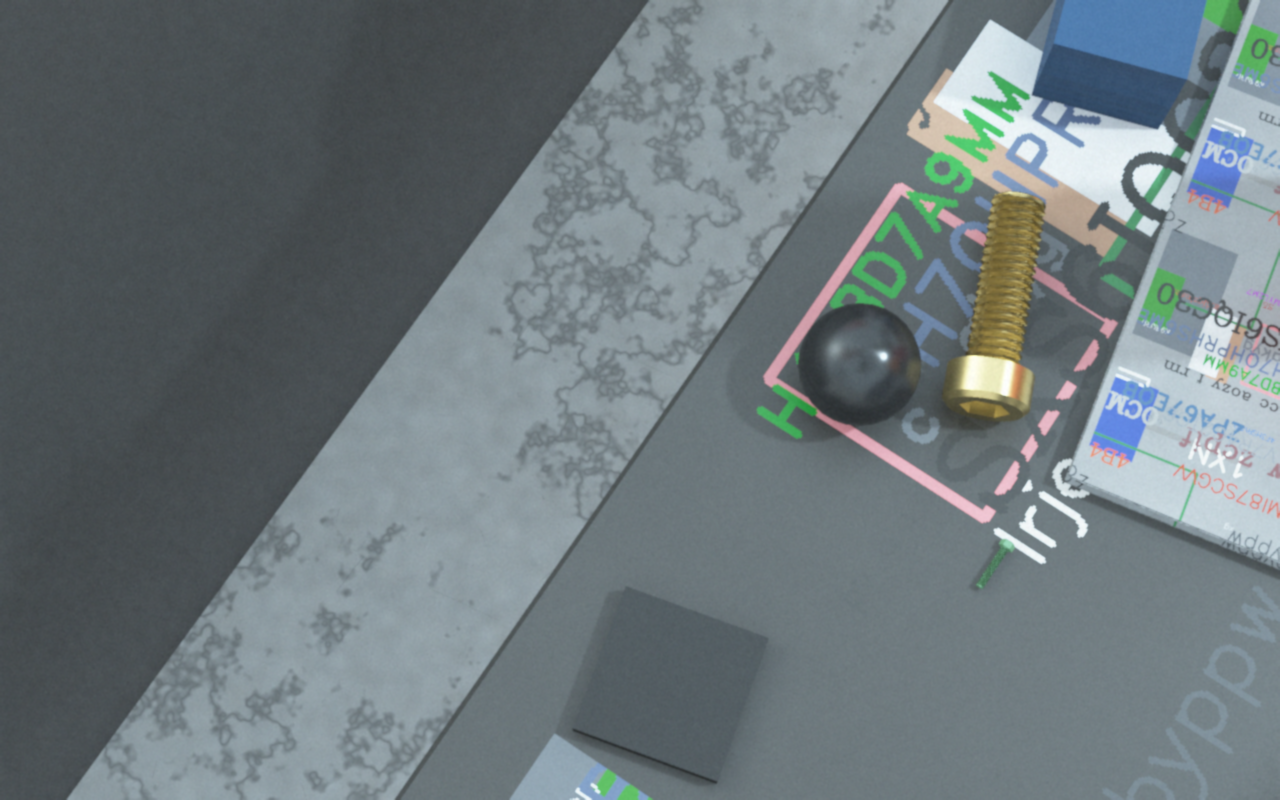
camera range to the ball at (859, 364): 34.5 inches
measured depth of the surface at (1183, 25): 35.6 inches
less depth (the tile at (670, 684) vs the surface at (226, 703)): the tile at (670, 684)
measured depth of the bolt at (1000, 316): 35.5 inches
the surface at (1251, 250) camera range: 36.4 inches
depth of the surface at (28, 486): 48.8 inches
depth at the surface at (497, 645): 66.1 inches
